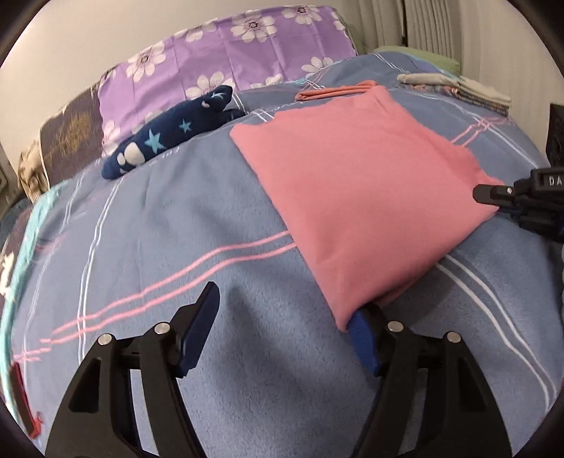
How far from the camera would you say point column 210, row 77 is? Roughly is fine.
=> The camera is 81 cm from point column 210, row 77.
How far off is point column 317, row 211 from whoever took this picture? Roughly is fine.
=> 14 cm or so.
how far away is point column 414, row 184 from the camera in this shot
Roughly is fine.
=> Roughly 13 cm.
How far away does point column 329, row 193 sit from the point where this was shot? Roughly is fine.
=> Estimated at 15 cm.
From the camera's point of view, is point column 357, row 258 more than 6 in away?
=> No
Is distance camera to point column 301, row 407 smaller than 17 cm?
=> Yes
